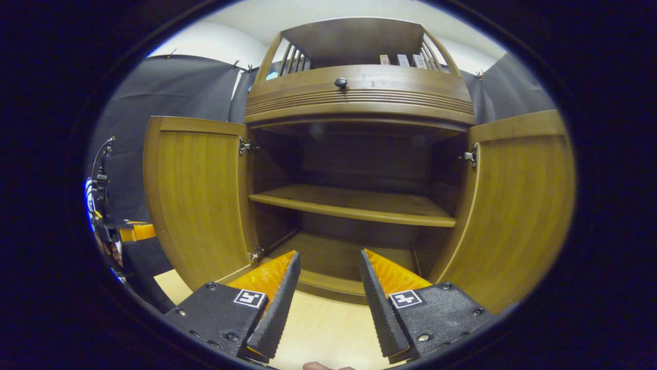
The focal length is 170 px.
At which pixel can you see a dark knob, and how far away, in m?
[341, 81], 0.253 m

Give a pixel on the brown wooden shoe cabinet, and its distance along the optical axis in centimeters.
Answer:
(359, 97), 26.0 centimeters

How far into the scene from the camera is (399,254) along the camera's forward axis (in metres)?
0.601

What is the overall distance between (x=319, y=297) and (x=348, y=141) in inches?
24.60

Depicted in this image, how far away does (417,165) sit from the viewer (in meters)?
0.534

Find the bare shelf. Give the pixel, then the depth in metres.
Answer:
[354,203], 0.411 metres

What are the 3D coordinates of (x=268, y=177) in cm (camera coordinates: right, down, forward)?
(-18.3, -3.8, 46.6)

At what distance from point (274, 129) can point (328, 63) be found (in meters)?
0.588

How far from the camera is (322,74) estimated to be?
0.275 m

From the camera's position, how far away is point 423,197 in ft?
1.662

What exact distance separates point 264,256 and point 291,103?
21.23 inches

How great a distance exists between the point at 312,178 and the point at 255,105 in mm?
385

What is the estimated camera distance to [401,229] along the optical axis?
641 millimetres

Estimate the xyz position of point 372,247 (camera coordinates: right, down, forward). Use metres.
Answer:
(0.191, 0.293, 0.670)

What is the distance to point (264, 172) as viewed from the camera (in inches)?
17.62

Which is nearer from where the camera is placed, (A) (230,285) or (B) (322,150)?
(A) (230,285)

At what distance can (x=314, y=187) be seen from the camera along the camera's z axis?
0.568 metres

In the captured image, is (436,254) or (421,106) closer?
(421,106)

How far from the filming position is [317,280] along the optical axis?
0.467 metres
